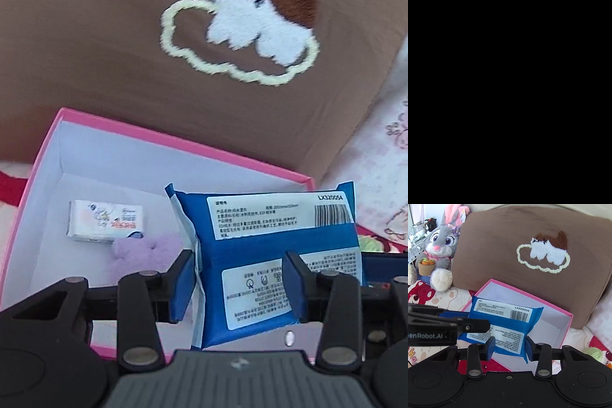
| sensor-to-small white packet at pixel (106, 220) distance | 0.353 m. |
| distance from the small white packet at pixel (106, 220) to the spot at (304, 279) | 0.280 m. |
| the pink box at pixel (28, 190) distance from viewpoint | 0.255 m. |
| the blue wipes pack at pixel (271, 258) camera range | 0.162 m. |
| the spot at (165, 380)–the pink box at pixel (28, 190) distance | 0.248 m. |
